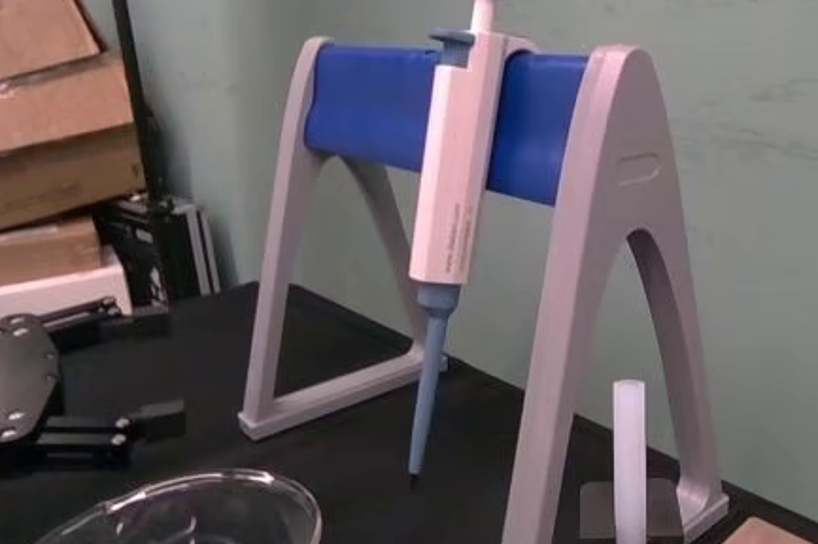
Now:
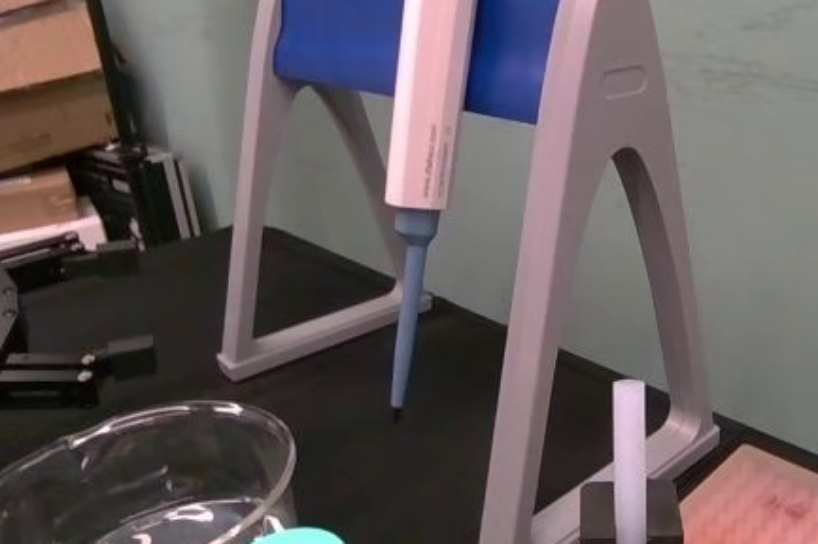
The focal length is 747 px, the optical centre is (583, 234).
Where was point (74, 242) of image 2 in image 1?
[111, 306]
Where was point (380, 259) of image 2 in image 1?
[399, 321]
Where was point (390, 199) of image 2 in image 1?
[413, 273]
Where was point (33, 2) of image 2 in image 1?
[70, 59]
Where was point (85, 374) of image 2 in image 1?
[119, 438]
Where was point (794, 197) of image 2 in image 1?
[804, 263]
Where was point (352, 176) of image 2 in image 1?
[374, 239]
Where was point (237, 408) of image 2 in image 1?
[267, 478]
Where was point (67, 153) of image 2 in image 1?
[94, 203]
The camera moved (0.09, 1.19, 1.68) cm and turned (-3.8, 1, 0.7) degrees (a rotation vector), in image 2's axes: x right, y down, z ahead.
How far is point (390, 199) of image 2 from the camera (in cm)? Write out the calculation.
Same point in image 1: (413, 273)
Lens distortion: small
Corrected for the turn = (413, 273) rotated by (3.8, -1, -0.7) degrees = (400, 226)
Parallax in y = 226 − 199 = 27 px
Pixels from centre = 226 − 234 = -8 px
Depth = (focal length × move down − pixels from centre × move ahead) / parallax = (747 × 1.19 − (-8) × 1.68) / 27 = (888.93 − (-13.44)) / 27 = 902.37 / 27 = 33.4 cm
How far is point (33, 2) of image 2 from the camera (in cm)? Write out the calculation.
Same point in image 1: (70, 59)
Lens distortion: too large to triangulate
Depth by eye ≈ 147.1 cm
